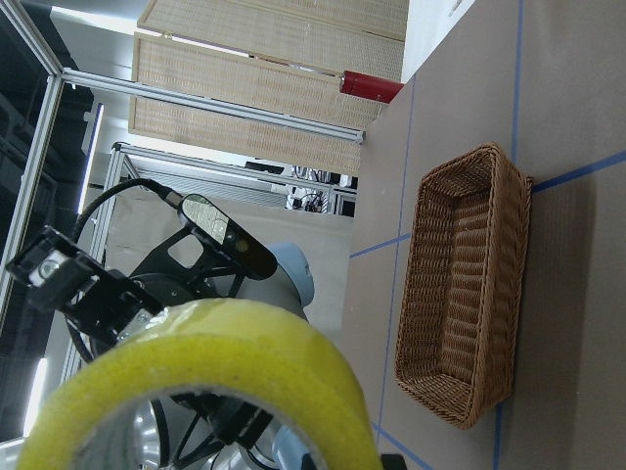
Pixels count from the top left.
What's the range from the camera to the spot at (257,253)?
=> 33.4cm
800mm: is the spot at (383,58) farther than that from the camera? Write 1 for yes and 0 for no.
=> 1
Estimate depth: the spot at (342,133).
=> 142.4cm
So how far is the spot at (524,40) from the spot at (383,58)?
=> 151.7cm
